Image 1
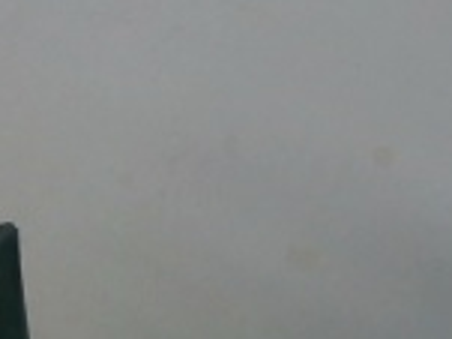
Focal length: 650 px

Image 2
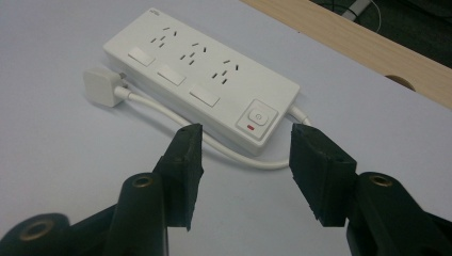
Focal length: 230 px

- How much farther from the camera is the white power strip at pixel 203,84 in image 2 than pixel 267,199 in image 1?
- 4.5cm.
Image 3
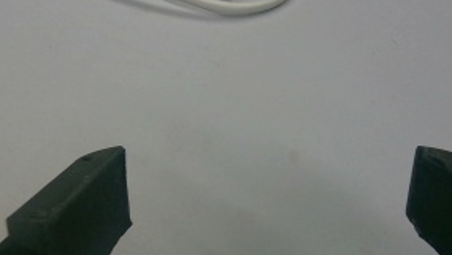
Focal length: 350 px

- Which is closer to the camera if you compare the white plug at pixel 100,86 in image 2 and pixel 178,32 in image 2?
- The white plug at pixel 100,86 in image 2.
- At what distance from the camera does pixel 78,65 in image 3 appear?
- About 22.1cm.
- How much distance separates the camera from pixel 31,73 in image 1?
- About 23.4cm.
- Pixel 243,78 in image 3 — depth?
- About 21.6cm.
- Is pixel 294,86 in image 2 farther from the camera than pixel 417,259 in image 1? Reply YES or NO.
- YES.
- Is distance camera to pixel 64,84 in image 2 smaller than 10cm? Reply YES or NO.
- NO.
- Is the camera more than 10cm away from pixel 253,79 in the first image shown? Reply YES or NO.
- YES.
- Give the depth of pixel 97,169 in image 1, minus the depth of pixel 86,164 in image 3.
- 12.5cm.
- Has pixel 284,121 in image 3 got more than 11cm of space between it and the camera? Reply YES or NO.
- YES.
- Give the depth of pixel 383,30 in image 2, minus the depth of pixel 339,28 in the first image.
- 95.5cm.
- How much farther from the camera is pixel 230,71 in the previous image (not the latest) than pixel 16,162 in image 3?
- 6.8cm.
